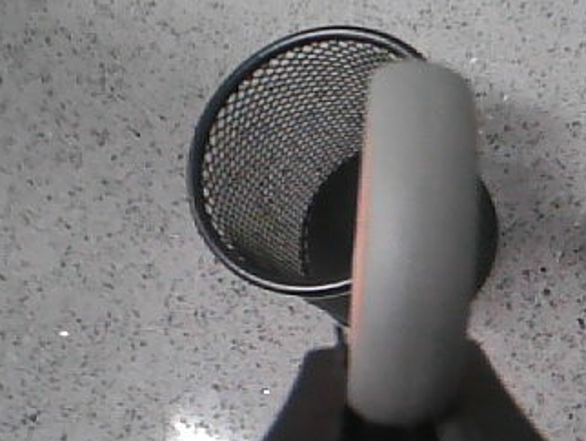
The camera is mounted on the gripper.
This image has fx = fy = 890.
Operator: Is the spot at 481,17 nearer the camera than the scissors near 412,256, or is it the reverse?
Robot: The scissors near 412,256
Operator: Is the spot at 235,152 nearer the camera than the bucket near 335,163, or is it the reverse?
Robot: The spot at 235,152
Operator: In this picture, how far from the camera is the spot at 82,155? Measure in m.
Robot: 0.428 m
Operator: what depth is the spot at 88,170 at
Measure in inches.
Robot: 16.7 in
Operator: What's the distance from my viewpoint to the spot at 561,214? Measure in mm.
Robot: 341 mm
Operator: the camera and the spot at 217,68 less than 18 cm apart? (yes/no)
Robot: No
